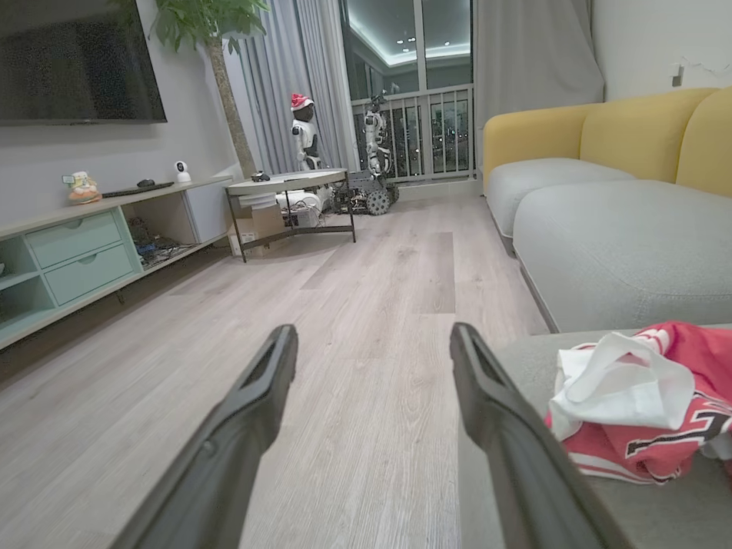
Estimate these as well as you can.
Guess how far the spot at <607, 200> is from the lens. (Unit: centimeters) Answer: ~118.7 cm
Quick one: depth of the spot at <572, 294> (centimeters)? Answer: ~87.8 cm
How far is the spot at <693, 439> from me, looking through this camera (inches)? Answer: ~9.5 in
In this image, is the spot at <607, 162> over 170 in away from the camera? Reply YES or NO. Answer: NO
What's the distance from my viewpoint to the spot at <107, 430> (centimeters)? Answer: ~103.1 cm
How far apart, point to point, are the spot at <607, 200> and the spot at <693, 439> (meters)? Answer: ~1.144 m
